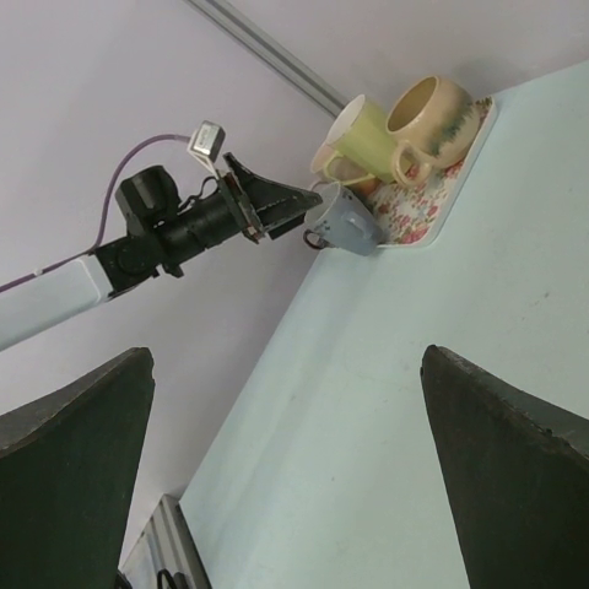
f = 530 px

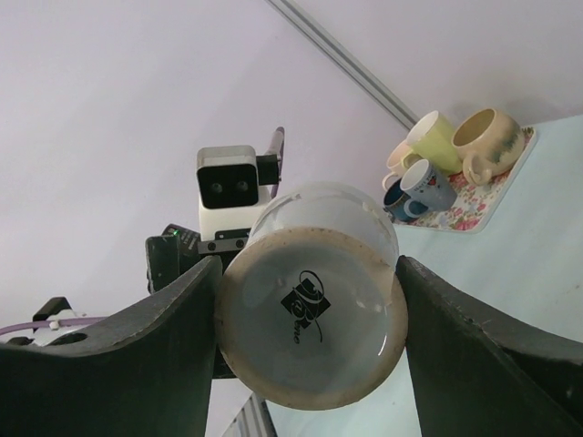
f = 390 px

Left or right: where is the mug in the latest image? right
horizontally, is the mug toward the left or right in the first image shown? right
